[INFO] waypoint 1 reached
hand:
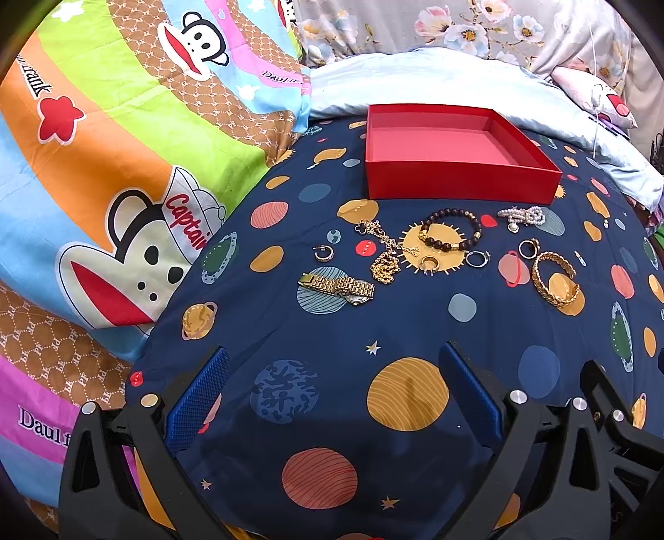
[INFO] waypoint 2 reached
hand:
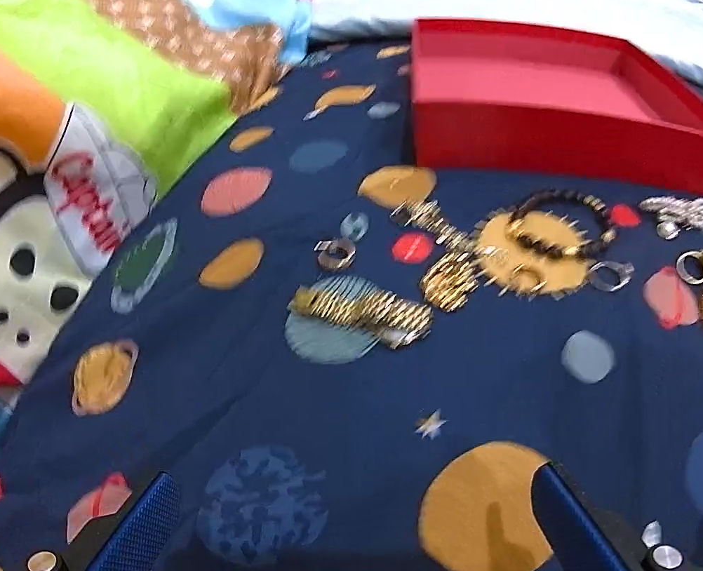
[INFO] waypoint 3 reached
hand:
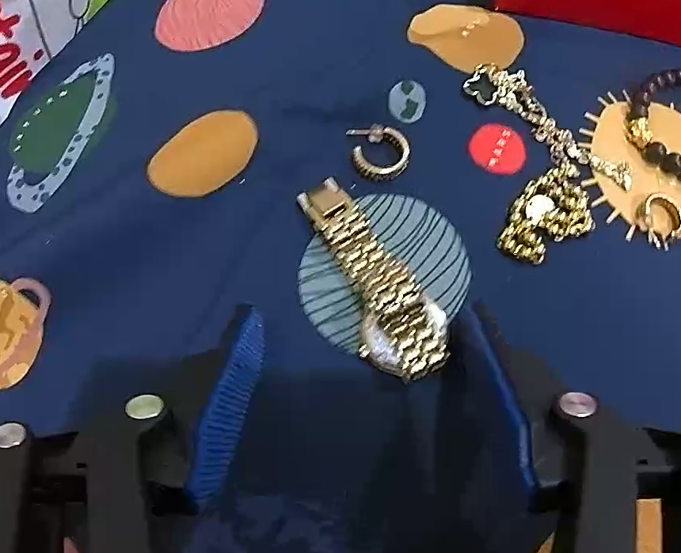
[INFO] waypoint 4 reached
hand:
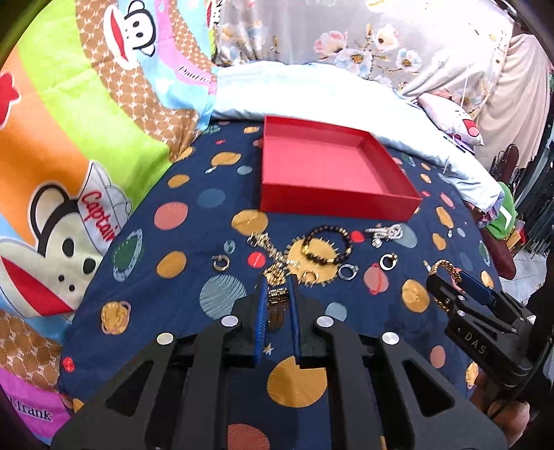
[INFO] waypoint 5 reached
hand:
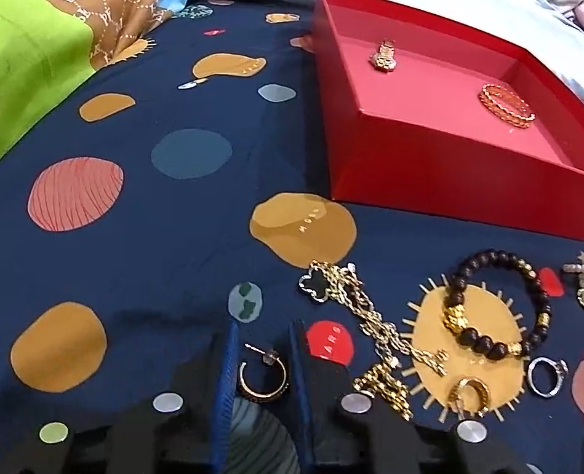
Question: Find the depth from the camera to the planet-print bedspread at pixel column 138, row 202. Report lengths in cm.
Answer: About 16.0 cm.

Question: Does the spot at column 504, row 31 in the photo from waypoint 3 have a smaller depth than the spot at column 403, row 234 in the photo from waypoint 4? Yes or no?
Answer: Yes.

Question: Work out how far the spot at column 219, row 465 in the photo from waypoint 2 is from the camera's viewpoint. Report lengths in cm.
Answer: About 15.6 cm.

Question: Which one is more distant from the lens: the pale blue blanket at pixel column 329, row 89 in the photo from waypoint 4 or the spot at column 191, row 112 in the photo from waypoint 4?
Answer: The pale blue blanket at pixel column 329, row 89 in the photo from waypoint 4.

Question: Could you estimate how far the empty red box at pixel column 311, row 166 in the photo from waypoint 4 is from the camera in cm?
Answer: About 37.4 cm.

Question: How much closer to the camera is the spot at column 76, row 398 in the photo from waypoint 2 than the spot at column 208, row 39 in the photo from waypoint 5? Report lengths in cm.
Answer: 10.1 cm.

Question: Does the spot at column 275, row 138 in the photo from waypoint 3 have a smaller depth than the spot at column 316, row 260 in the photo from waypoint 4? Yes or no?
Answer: Yes.

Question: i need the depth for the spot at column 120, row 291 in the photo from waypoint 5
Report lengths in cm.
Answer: About 12.9 cm.

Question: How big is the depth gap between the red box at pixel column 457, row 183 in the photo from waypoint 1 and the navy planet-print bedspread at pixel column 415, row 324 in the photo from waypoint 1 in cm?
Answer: About 5.9 cm.

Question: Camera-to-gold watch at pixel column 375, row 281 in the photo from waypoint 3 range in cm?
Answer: About 13.2 cm.

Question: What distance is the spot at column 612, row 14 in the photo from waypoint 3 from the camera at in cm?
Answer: About 16.0 cm.

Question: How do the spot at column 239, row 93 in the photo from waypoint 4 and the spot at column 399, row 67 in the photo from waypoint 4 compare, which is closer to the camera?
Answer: The spot at column 239, row 93 in the photo from waypoint 4.

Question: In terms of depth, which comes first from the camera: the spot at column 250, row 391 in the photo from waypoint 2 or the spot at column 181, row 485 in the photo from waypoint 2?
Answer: The spot at column 181, row 485 in the photo from waypoint 2.

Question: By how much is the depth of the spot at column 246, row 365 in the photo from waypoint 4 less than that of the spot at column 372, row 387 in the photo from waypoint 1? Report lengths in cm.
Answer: 9.9 cm.

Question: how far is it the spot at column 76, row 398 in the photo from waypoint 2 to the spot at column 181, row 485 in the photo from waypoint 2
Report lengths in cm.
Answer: About 8.5 cm.

